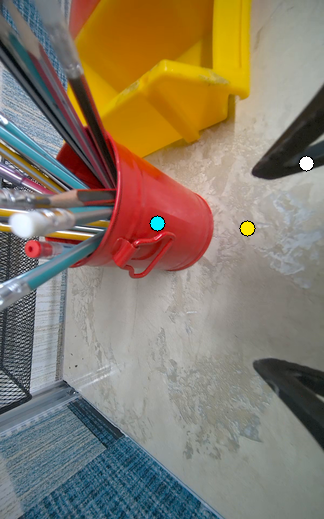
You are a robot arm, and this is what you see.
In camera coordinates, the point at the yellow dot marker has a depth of 16 centimetres.
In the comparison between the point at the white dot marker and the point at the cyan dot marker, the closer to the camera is the point at the white dot marker.
